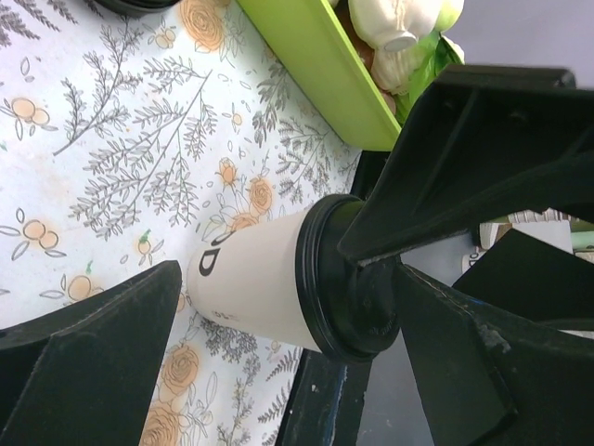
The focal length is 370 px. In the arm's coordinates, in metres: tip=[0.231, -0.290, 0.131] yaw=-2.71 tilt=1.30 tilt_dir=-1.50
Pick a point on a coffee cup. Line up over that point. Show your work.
Coffee cup: at (251, 279)
Spot straight below the gripper: (141, 284)
Error right in the image ≈ 0.023 m
Error up in the image ≈ 0.002 m
Image right, in the arm's axes = (cos(yaw), sin(yaw)) = (cos(-2.71), sin(-2.71)) = (-0.908, -0.418)
Image up, in the arm's axes = (-sin(yaw), cos(yaw)) = (0.418, -0.908)
Move = error right × image right + error up × image up = 0.023 × (-0.908, -0.418) + 0.002 × (0.418, -0.908) = (-0.020, -0.011) m
Target = tip + move = (0.231, -0.290) + (-0.020, -0.011) = (0.211, -0.301) m
Length of the move = √((-0.020)² + (-0.011)²) = 0.023 m
Lined up before the move (within 0.02 m)? 0.023 ≥ 0.02, so no
